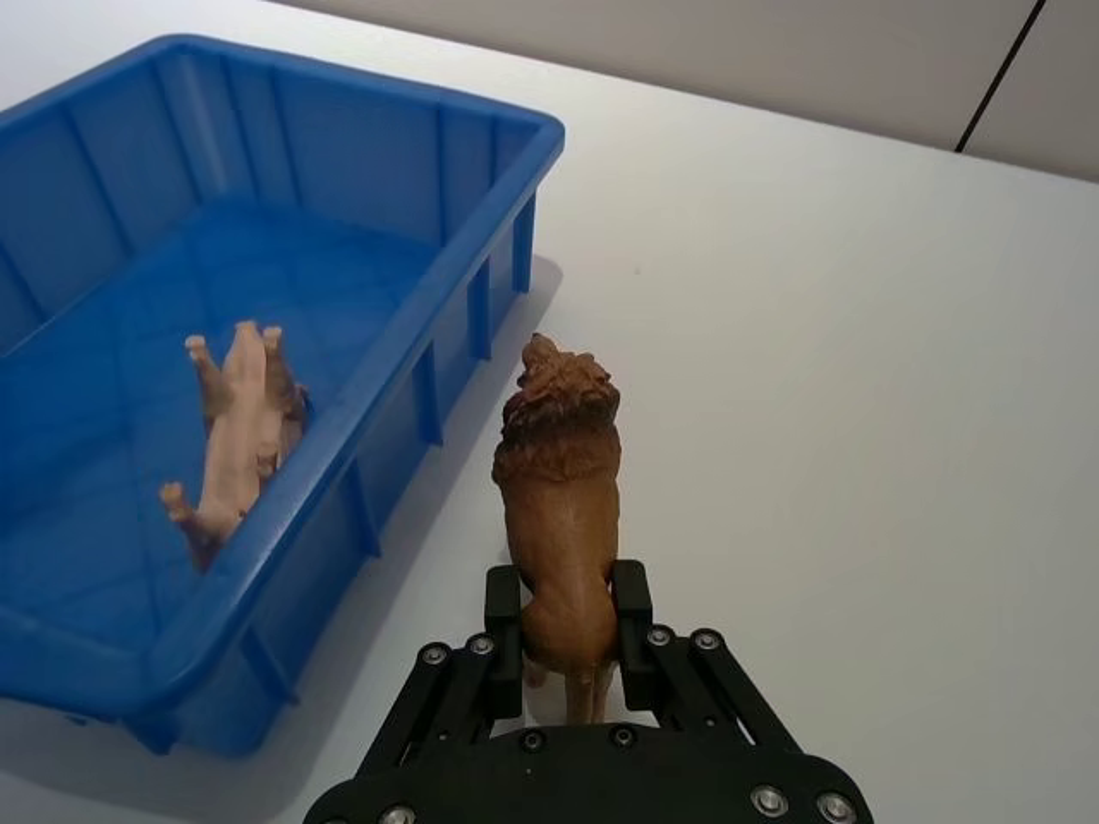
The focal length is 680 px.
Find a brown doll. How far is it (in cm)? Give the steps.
Position in the image: (557, 491)
Edges: (505, 526), (617, 529)
Apparent size = sqrt((617 - 505)^2 + (529 - 526)^2) = 112 px
Real size ≈ 2.8 cm
Depth = focal length * real size / apparent size = 680 * 2.8 / 112 = 17.0 cm
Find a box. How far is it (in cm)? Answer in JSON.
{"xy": [359, 86], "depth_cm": 27.3}
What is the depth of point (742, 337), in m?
0.30
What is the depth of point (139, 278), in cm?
28.0
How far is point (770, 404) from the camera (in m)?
0.27
